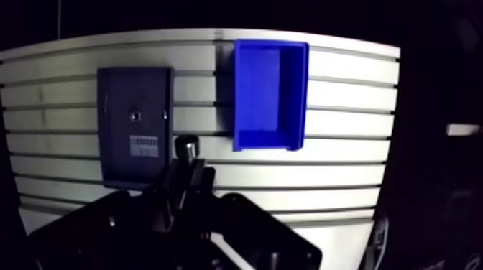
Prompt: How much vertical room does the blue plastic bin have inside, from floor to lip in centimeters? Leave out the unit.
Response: 7.2

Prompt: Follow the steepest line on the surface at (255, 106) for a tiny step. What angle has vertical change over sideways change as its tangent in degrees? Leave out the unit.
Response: 1

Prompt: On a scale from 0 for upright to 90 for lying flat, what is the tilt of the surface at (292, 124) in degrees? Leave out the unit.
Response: 8

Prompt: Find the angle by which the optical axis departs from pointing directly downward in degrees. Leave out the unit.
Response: 15

